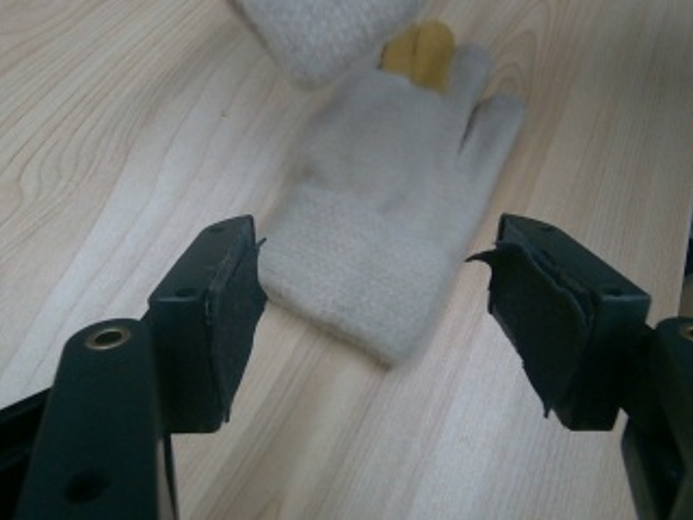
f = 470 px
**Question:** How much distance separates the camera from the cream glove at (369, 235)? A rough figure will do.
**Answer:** Around 8 inches

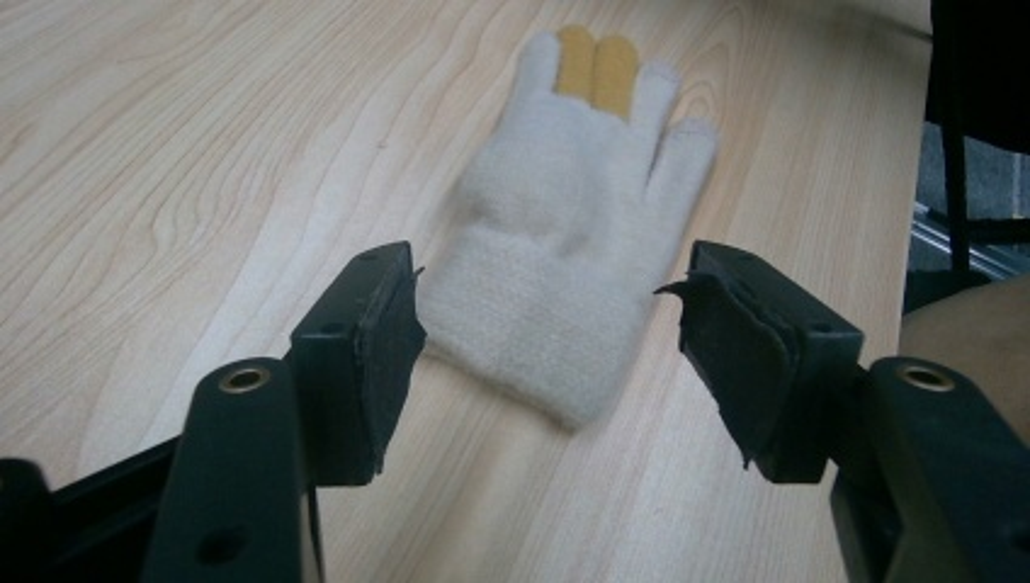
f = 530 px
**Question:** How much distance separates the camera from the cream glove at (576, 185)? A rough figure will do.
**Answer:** Around 9 inches

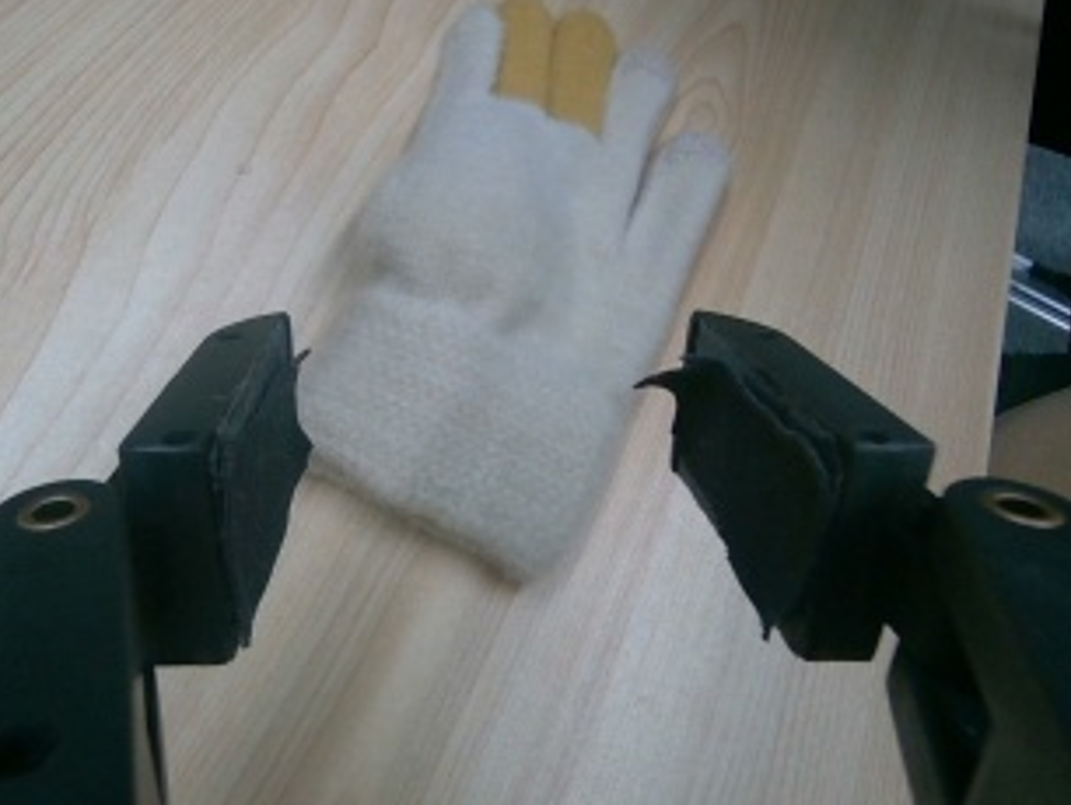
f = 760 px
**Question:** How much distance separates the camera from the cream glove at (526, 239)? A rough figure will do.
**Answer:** Around 9 inches

